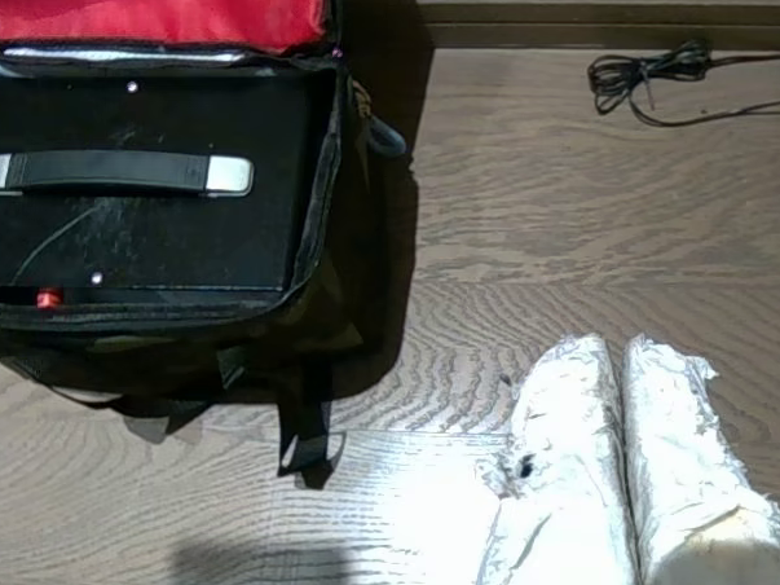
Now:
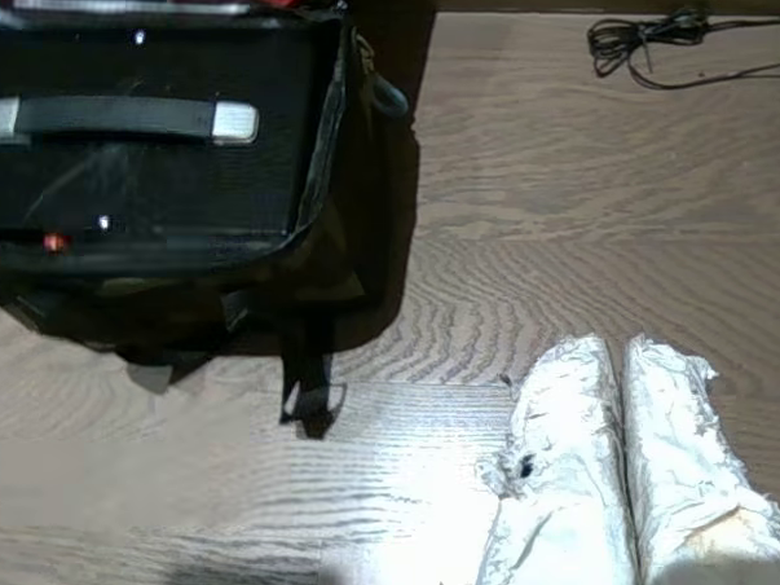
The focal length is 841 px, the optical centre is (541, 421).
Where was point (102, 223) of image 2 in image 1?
[95, 279]
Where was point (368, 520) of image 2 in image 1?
[368, 572]
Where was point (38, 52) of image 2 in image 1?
[29, 104]
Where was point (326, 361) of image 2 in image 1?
[325, 409]
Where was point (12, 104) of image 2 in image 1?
[3, 158]
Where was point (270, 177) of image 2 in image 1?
[266, 233]
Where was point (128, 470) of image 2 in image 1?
[125, 521]
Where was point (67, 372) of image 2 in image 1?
[64, 420]
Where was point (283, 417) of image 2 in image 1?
[281, 469]
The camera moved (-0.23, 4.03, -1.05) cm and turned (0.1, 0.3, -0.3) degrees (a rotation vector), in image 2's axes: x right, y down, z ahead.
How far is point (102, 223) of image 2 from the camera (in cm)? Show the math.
Same point in image 1: (95, 279)
Lens distortion: small
With the camera's turn undone = (95, 279) rotated by (-0.1, -0.3, 0.3) degrees = (90, 278)
Parallax in y = 278 - 223 = 55 px
Pixels from centre = 278 - 421 = -143 px
Depth = (focal length · move down - pixels from centre · move ahead) / parallax = (841 · 4.03 - (-143) · (-1.05)) / 55 = (3389.23 - 150.15) / 55 = 3239.08 / 55 = 58.9 cm
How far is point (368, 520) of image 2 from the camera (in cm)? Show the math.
Same point in image 1: (368, 572)
Lens distortion: small
With the camera's turn undone = (368, 572) rotated by (-0.1, -0.3, 0.3) degrees = (363, 573)
Parallax in y = 573 - 520 = 53 px
Pixels from centre = 573 - 421 = 152 px
Depth = (focal length · move down - pixels from centre · move ahead) / parallax = (841 · 4.03 - 152 · (-1.05)) / 53 = (3389.23 - (-159.6)) / 53 = 3548.83 / 53 = 67.0 cm
